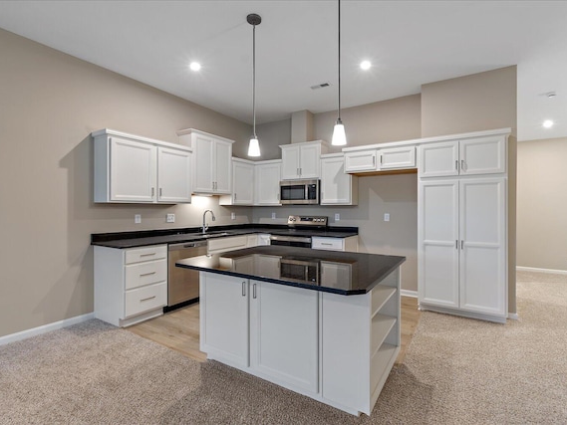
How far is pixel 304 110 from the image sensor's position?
508cm

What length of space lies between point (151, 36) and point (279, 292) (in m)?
2.77

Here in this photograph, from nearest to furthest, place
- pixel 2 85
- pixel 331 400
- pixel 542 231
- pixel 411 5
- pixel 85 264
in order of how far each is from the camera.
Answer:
pixel 331 400 < pixel 411 5 < pixel 2 85 < pixel 85 264 < pixel 542 231

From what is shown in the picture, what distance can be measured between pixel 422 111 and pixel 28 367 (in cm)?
494

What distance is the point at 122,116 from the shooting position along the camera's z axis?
3.83m

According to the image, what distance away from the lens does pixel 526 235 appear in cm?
617

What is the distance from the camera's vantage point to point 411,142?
12.4ft

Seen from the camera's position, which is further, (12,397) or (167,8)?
(167,8)

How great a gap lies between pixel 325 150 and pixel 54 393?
4.24m

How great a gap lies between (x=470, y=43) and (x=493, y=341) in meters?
3.01

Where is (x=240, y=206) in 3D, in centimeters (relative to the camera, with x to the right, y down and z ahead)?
(-81, -12, 571)

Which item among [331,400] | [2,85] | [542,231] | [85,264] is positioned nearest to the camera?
[331,400]

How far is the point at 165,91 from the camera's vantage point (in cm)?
432

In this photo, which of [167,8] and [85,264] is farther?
[85,264]

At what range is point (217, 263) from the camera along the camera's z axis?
227cm

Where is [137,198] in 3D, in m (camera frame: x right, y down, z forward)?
(-1.77, -0.17, 3.67)

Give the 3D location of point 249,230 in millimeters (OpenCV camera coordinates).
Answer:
(-584, 312, 5228)

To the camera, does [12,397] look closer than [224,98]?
Yes

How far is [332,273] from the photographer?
1.94 metres

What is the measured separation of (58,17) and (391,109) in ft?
13.3

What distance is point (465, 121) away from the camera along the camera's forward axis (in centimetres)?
367

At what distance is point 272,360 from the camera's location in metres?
2.09

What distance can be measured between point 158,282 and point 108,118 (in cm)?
208
